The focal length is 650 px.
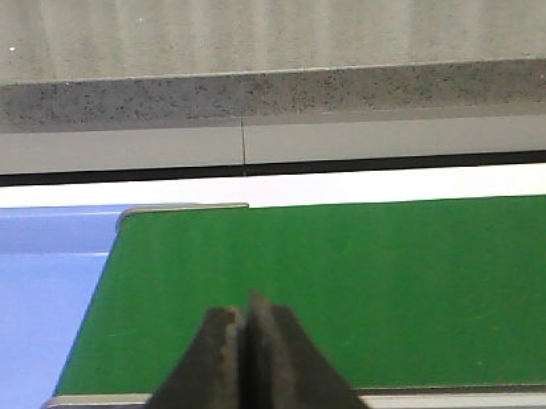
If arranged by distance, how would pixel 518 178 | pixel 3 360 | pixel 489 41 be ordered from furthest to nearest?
pixel 489 41, pixel 518 178, pixel 3 360

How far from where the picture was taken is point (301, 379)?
89 mm

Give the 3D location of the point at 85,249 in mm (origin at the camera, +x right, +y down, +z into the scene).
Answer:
(-138, 33, 472)

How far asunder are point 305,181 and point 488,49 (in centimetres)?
18.8

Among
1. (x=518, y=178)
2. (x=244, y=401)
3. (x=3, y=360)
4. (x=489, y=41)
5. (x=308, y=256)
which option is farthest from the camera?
(x=489, y=41)

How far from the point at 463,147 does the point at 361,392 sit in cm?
37.4

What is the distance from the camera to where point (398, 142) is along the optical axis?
0.580 meters

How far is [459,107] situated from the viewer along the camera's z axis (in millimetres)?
561

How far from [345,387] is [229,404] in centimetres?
1.6

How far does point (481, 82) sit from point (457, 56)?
2.9cm

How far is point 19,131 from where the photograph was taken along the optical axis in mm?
566

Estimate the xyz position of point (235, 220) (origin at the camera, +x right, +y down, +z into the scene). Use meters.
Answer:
(-0.022, 0.009, 0.376)

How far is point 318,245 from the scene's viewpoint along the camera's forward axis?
1.149ft

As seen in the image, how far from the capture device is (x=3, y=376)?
1.193 ft

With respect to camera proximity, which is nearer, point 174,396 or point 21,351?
point 174,396

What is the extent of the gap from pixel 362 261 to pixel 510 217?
0.091 meters

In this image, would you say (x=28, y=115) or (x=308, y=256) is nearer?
(x=308, y=256)

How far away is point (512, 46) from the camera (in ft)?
1.824

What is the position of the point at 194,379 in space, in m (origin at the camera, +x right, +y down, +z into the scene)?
(-0.011, 0.024, 0.091)

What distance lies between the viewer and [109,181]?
0.596 m

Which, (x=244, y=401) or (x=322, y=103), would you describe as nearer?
(x=244, y=401)

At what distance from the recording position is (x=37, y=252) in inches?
18.64

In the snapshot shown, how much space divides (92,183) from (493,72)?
0.361 m
